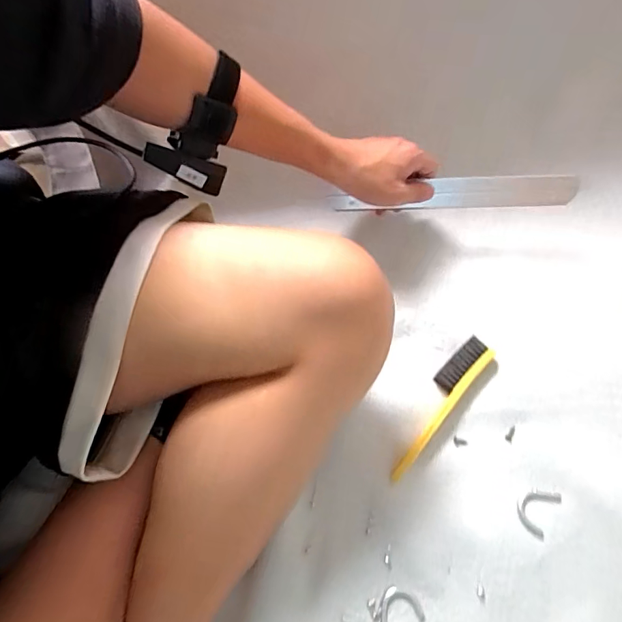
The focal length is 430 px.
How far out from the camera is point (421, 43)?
46.0 centimetres

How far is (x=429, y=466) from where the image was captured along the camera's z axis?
1.382 feet

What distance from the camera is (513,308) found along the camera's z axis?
1.608 feet

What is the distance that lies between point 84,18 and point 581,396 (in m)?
0.545

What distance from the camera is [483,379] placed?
45.2 centimetres

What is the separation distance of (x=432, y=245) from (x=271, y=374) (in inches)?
11.11

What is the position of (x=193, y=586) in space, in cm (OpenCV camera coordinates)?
(-8.9, 20.9, 32.6)

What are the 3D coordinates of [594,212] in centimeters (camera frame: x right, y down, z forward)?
(35.0, -12.2, 53.3)

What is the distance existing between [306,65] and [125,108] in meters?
0.217

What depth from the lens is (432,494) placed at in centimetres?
41.2

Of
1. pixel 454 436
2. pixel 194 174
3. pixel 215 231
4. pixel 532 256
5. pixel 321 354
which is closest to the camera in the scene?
pixel 321 354

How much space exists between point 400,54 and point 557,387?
39.5 cm

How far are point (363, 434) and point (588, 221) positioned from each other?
38.2 cm

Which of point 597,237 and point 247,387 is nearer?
point 247,387

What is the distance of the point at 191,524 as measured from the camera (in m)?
0.332

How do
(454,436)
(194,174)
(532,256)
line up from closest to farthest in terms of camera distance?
(194,174)
(454,436)
(532,256)

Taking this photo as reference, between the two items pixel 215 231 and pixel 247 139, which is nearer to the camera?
pixel 215 231

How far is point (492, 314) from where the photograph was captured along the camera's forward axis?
48.8cm

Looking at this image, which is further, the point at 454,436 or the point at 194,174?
the point at 454,436

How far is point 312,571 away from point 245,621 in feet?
0.220

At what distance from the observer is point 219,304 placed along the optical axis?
306 millimetres

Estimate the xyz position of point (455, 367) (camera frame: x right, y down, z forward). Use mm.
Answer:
(151, 60, 452)

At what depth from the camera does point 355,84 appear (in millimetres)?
497
